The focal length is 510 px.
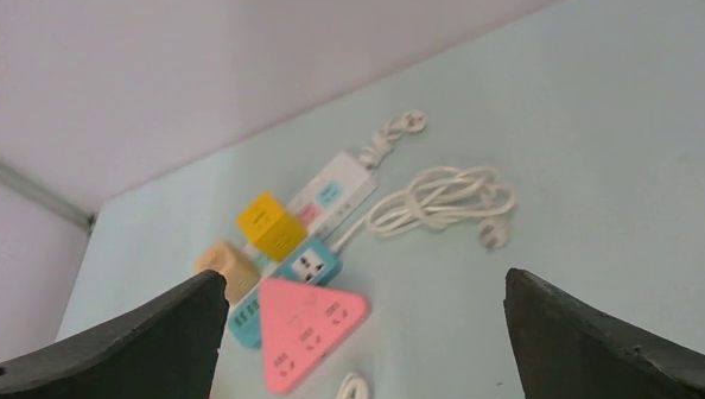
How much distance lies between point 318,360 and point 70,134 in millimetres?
670

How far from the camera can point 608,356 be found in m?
0.09

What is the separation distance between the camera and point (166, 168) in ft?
3.33

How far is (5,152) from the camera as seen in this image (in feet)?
3.19

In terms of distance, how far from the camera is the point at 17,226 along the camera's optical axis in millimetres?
997

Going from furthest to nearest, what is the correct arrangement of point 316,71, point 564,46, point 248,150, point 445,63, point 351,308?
point 248,150 → point 316,71 → point 445,63 → point 564,46 → point 351,308

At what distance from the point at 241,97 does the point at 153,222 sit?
28.6cm

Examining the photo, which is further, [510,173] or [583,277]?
[510,173]

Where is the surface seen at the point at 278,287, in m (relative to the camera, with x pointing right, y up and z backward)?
(-0.088, -0.106, -0.607)

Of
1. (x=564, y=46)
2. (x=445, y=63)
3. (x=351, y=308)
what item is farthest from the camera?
(x=445, y=63)

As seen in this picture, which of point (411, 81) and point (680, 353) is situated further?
point (411, 81)

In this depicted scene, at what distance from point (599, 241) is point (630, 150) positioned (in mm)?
116

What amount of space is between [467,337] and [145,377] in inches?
18.46

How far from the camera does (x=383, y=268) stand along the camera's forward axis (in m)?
0.63

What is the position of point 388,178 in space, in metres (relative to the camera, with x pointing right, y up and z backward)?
(0.050, 0.028, -0.707)

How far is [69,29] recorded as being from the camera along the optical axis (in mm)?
770

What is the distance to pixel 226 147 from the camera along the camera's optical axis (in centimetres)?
96.1

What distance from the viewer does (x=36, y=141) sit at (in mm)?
951

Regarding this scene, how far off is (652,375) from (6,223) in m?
1.15

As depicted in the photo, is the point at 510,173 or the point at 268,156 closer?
the point at 510,173

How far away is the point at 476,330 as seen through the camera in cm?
52.2

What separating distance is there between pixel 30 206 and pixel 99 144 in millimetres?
223

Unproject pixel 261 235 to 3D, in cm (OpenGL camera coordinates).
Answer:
(-11.3, -4.5, -63.8)
